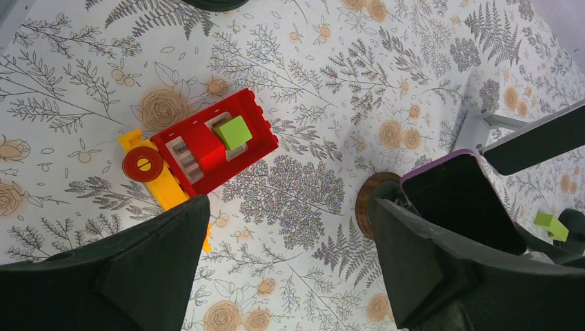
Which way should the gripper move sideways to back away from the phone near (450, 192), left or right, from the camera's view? left
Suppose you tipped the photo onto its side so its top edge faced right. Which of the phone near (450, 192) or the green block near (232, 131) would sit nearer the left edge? the phone
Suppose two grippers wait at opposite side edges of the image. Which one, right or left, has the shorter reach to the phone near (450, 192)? right
